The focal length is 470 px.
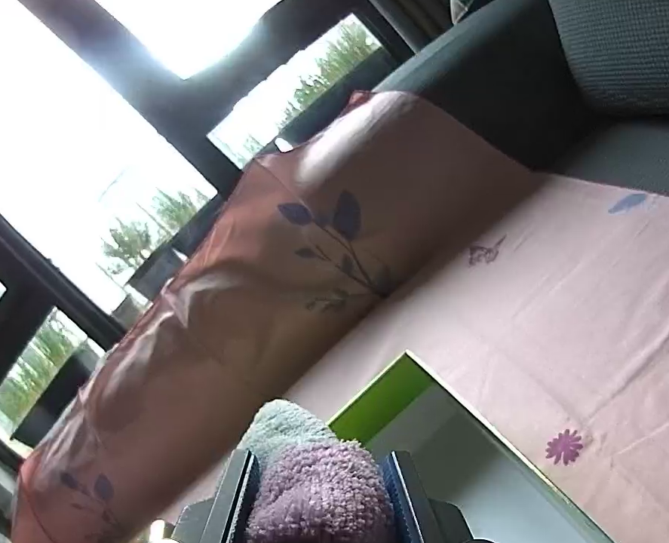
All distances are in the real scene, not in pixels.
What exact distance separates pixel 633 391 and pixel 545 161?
0.42 metres

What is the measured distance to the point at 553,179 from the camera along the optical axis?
0.53 meters

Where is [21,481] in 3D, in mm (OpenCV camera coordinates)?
(-606, 379, 679)

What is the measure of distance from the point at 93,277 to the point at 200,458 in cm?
92.0

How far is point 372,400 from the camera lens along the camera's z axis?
320mm

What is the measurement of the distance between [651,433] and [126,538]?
74.1 centimetres

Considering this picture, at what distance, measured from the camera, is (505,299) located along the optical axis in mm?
416

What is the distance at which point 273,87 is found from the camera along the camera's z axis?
1.31m

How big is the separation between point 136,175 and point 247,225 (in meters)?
0.82

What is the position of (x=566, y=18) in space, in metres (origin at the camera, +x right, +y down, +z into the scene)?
(0.317, -0.364, 0.520)

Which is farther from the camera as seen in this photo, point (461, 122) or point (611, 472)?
point (461, 122)

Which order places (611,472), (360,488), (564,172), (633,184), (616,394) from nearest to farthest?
1. (360,488)
2. (611,472)
3. (616,394)
4. (633,184)
5. (564,172)

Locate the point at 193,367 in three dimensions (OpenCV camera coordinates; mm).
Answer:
(-202, 134, 635)

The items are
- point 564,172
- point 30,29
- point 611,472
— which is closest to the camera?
point 611,472

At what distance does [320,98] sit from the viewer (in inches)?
53.68

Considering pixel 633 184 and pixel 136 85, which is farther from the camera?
pixel 136 85

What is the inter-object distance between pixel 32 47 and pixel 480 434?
1.50 metres

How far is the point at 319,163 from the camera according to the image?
2.076 feet

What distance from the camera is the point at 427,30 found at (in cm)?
104.0

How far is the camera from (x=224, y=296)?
64.5cm

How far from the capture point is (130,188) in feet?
4.26

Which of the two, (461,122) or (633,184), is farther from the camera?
(461,122)

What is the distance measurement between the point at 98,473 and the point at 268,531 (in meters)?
0.72
